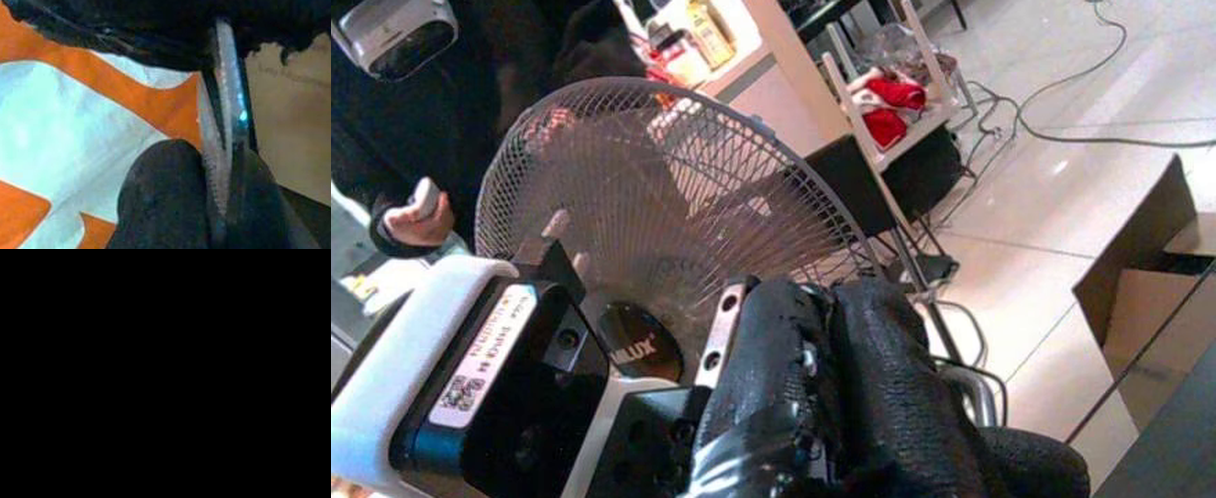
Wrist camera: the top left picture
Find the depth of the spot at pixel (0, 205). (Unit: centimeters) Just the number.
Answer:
28.4
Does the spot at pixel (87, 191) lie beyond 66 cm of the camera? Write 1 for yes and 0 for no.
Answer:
0
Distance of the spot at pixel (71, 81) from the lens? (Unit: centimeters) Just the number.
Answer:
29.8
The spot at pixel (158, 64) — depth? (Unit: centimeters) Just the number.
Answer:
7.8
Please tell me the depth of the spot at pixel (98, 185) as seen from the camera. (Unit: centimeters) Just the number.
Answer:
32.8
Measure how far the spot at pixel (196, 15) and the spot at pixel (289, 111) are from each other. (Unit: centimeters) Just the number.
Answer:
35.7
